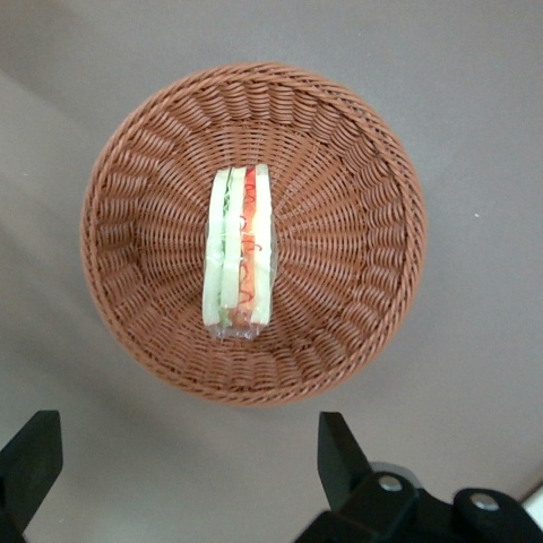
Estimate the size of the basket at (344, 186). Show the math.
Real size ≈ 28.8 cm
Opposite edges: (82, 234), (424, 234)
Apparent size = 424 - 82 = 342 px
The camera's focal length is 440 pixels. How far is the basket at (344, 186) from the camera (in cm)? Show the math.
Depth = focal length · real size / apparent size = 440 · 28.8 / 342 = 37.1 cm
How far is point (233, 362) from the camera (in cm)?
42.6
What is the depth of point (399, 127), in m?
0.391
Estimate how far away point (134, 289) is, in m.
0.420
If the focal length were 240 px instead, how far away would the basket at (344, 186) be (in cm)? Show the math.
Depth = focal length · real size / apparent size = 240 · 28.8 / 342 = 20.2 cm
